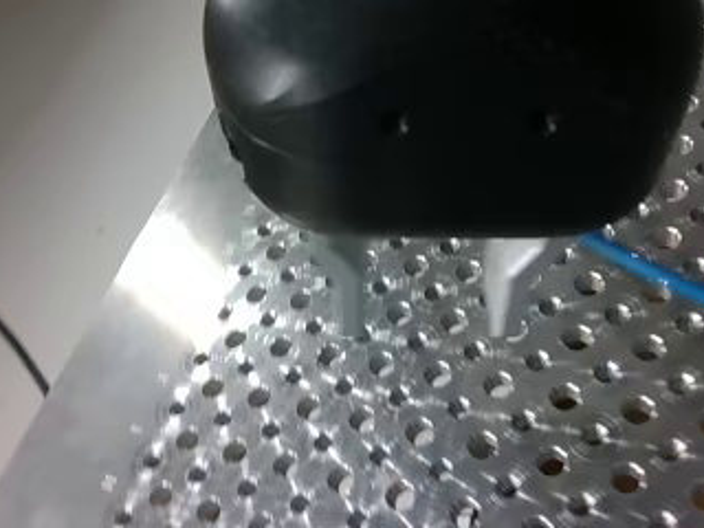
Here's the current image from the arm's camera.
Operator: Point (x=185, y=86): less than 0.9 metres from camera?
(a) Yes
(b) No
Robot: b
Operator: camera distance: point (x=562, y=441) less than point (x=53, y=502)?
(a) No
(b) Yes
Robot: b
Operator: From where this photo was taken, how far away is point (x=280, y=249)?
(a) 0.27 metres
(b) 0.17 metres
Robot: a
